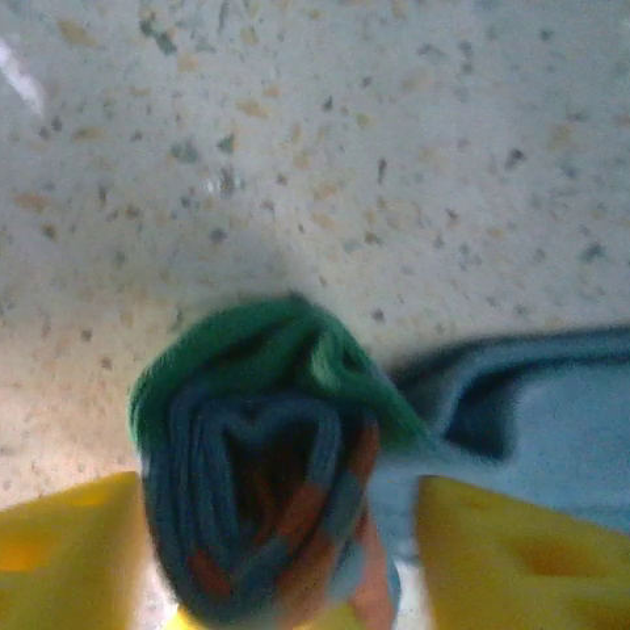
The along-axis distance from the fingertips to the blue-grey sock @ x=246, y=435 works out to 0.005 metres.
